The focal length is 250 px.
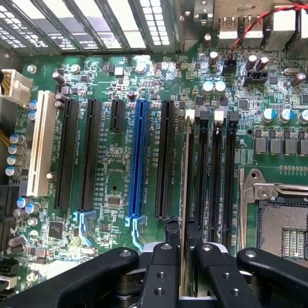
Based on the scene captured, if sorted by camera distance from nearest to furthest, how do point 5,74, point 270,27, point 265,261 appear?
point 265,261 → point 270,27 → point 5,74

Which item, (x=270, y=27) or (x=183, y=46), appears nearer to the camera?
(x=270, y=27)

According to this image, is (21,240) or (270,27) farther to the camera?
(21,240)

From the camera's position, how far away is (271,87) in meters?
0.190

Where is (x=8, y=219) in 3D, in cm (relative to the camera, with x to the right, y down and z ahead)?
(-11.7, 5.3, 20.5)

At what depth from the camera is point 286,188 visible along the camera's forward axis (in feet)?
0.579

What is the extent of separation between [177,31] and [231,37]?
0.041m

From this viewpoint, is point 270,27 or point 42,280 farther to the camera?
point 42,280

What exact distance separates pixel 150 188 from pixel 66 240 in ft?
0.266

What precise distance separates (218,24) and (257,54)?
3.8 centimetres

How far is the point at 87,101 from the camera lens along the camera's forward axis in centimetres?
21.5

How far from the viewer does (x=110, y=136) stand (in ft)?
0.682

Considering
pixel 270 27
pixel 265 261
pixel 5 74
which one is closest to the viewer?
pixel 265 261

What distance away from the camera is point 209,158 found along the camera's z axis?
0.189m

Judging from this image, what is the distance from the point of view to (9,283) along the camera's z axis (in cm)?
20.0

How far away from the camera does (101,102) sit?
211 mm

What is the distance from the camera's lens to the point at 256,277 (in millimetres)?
95

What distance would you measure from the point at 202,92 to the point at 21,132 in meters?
0.158

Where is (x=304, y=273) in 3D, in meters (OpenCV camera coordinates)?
(0.052, 0.041, 0.084)

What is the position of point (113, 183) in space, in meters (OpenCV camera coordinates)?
(-0.032, 0.024, 0.203)

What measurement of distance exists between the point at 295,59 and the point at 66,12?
0.554ft

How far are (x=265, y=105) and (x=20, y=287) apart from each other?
0.243m

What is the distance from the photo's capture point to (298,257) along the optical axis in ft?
0.561
